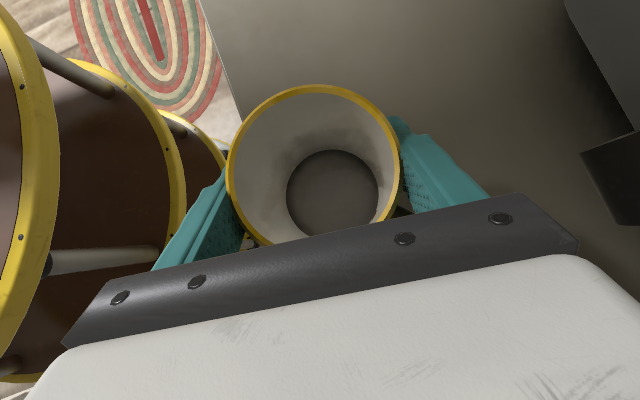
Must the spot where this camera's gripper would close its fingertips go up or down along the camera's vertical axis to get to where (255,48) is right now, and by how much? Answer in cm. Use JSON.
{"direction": "up", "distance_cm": 10.0}

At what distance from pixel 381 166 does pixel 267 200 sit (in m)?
0.072

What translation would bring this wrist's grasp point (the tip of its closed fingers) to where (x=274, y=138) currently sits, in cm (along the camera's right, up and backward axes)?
(-2.4, 0.8, 1.0)

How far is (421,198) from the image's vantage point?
0.374 feet

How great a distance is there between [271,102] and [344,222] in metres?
0.111

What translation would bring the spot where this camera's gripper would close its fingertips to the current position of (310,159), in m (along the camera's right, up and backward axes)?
(-0.005, 0.004, -0.051)

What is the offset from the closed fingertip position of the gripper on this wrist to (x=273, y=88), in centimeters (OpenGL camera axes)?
(-3.6, 6.5, -6.8)

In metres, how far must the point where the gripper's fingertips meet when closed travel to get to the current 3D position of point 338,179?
0.050

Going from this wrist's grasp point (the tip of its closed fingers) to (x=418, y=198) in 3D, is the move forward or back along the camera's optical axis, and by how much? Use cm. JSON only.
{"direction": "back", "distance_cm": 6.5}

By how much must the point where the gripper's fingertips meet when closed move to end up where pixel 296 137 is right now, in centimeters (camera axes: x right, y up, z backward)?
(-1.3, 1.2, -0.8)

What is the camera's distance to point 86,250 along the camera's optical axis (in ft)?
1.231

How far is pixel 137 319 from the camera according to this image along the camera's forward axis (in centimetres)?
6.8

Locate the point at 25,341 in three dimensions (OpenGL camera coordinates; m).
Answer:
(-0.496, -0.238, -0.515)

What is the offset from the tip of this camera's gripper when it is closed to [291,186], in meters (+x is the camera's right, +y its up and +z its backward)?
(-0.020, -0.017, -0.051)

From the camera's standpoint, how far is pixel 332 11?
251 mm

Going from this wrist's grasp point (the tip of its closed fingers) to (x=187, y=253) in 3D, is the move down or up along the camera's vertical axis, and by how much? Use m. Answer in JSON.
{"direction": "down", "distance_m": 0.046}

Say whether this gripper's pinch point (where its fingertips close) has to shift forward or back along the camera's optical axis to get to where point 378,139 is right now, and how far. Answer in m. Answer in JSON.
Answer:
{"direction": "back", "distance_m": 0.029}

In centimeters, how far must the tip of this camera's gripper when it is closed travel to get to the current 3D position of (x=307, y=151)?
4.2

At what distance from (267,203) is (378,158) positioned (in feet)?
0.236

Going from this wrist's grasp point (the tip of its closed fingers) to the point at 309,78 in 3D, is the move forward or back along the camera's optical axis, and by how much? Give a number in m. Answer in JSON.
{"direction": "forward", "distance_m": 0.064}
